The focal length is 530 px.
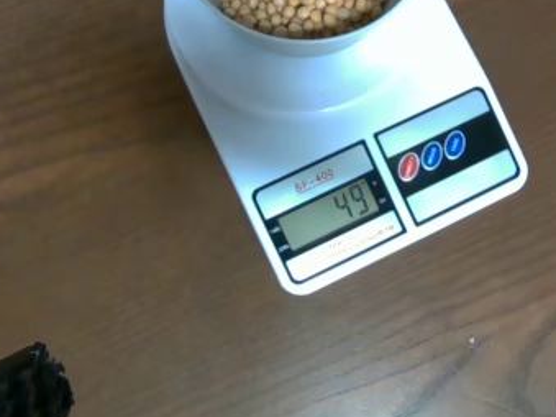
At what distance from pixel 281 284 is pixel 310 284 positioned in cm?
1.6

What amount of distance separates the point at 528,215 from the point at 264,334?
0.542 feet

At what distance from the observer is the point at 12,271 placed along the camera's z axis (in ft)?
0.99

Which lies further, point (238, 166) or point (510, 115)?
point (510, 115)

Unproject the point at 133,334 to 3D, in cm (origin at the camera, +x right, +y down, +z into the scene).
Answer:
(-7.7, 6.8, 29.7)

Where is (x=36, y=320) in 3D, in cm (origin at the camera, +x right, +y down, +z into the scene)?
(-13.0, 6.1, 29.9)

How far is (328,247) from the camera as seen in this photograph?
0.28m

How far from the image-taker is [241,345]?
29.4 cm

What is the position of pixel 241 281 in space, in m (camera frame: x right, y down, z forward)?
(-0.019, 0.040, 0.299)

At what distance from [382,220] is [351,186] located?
25 millimetres

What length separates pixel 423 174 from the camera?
285 mm

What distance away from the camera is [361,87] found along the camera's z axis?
0.897 ft

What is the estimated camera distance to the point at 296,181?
0.28 m

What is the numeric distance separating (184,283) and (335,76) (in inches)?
5.44

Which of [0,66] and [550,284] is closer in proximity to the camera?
[550,284]

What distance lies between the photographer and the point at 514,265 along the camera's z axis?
295mm

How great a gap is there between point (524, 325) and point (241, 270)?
16.1cm

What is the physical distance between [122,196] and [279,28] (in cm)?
12.9

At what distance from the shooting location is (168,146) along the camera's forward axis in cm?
31.0

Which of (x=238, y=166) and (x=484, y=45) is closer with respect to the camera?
(x=238, y=166)

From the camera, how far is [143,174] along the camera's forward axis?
1.011 feet
